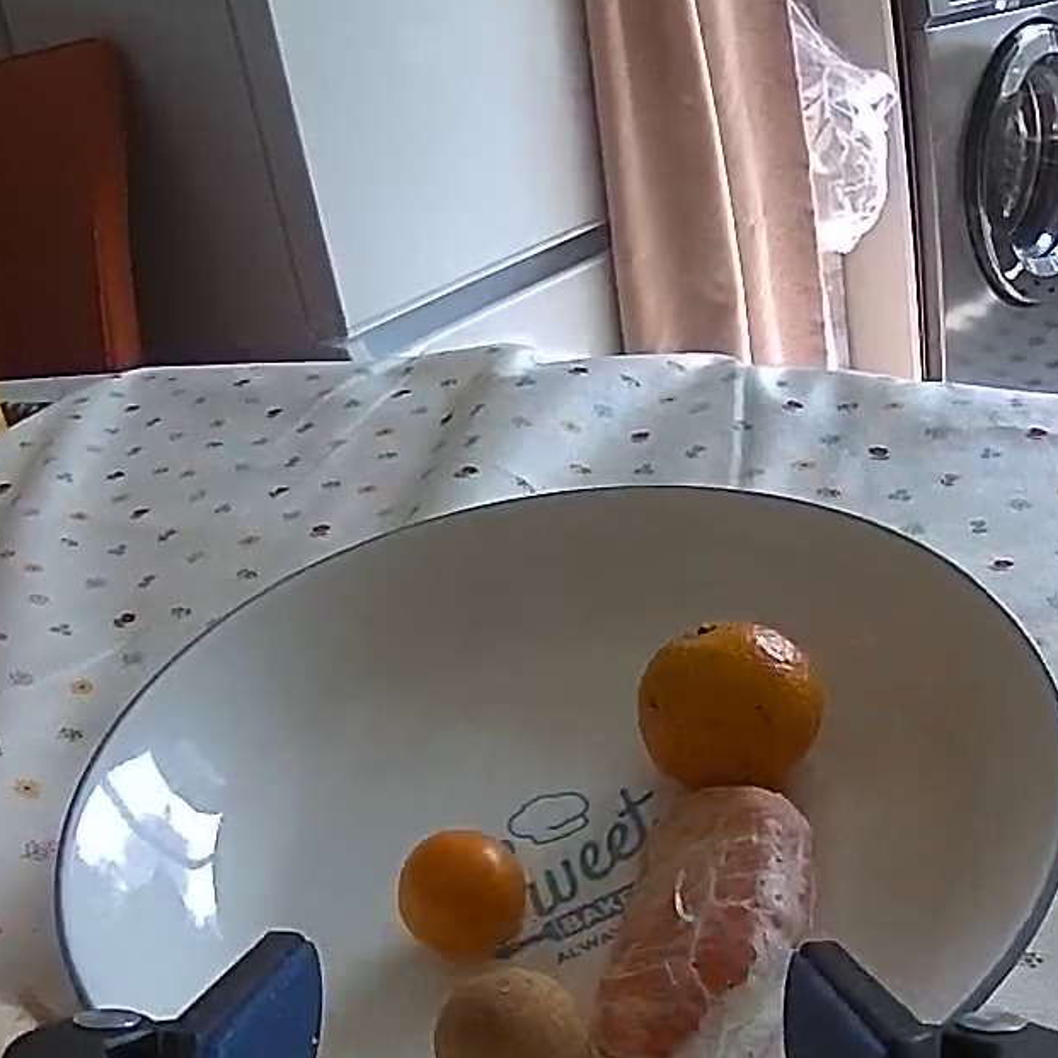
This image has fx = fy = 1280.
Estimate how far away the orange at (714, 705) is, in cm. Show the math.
Physical span ≈ 4.1 cm
Opposite edges: (639, 702), (822, 710)
Apparent span = √((822 - 639)² + (710 - 702)²) = 183 px
Distance from the camera = focal length × physical span / apparent span = 1280 × 4.1 / 183 = 28.7 cm
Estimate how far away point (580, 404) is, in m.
0.46
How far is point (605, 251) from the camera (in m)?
1.23
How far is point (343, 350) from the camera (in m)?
1.06
